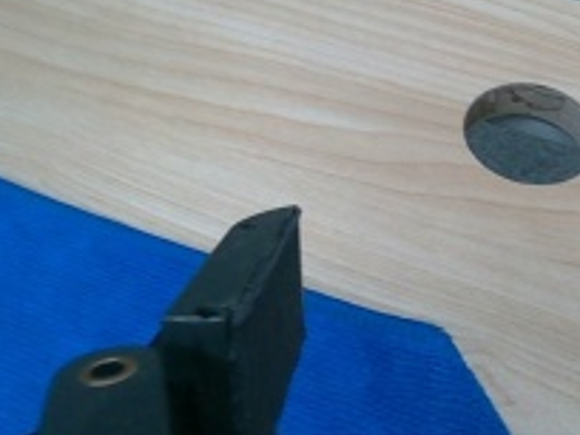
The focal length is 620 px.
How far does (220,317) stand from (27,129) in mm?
198

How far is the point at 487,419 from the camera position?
0.512 ft

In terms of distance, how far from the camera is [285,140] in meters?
0.227

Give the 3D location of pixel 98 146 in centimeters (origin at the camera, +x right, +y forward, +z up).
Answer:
(-6.6, 23.6, 2.5)

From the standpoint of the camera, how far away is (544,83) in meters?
0.227

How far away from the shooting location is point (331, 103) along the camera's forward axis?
0.770 ft

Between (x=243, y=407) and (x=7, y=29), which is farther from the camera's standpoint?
(x=7, y=29)

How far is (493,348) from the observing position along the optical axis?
0.563ft

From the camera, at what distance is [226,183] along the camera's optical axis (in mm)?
219

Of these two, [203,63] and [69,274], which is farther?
[203,63]

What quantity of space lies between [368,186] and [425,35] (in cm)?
8.1

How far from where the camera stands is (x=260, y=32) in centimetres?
26.2

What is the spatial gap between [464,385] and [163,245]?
10.3cm

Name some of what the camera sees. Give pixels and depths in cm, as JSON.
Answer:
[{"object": "blue cloth", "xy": [24, 299], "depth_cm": 20.2}]

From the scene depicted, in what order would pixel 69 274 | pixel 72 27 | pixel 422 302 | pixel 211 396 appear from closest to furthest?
pixel 211 396 → pixel 422 302 → pixel 69 274 → pixel 72 27

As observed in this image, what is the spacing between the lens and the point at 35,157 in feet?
0.776

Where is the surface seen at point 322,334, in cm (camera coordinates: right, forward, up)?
(1.0, 18.1, -3.4)

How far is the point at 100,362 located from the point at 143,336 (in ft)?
0.389
